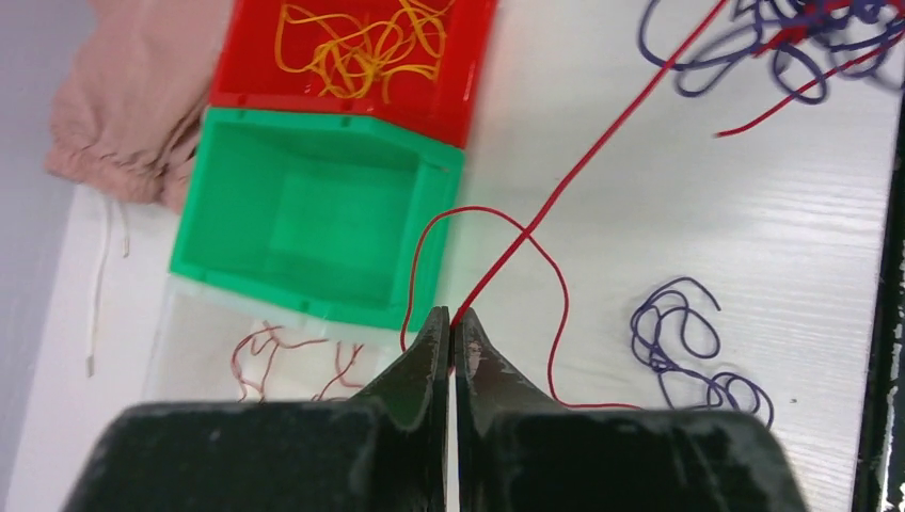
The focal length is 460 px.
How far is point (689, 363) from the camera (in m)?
0.260
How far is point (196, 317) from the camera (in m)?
0.331
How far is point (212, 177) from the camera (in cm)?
32.4
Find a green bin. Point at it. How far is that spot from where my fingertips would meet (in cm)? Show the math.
Where the fingertips would meet: pixel (453, 315), depth ≈ 14.9 cm
Green bin: pixel (311, 213), depth ≈ 37.2 cm
Forward = object depth − fingertip depth = 37.2 − 14.9 = 22.3 cm
Right of the fingertips ≈ -11.8 cm
Down from the fingertips ≈ -5.4 cm
Total distance = √(forward² + right² + down²) = √(22.3² + (-11.8)² + (-5.4)²) = 25.8 cm
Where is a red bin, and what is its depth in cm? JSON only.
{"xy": [353, 101], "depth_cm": 27.2}
